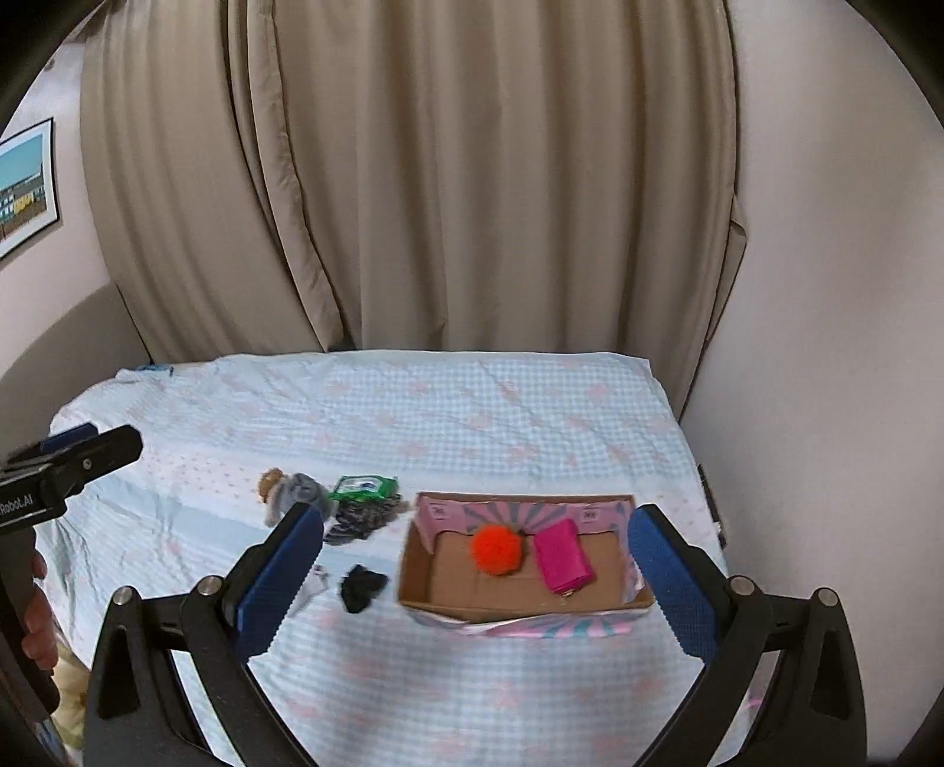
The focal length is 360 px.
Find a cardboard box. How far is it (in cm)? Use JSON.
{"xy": [425, 582], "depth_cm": 45.7}
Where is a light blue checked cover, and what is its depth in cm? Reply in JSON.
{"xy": [459, 424], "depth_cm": 71.6}
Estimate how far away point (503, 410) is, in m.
0.730
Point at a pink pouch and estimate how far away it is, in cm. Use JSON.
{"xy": [561, 555], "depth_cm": 44.8}
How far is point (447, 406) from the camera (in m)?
0.752
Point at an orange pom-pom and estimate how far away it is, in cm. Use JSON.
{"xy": [497, 549], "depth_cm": 46.1}
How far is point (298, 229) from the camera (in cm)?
75.6
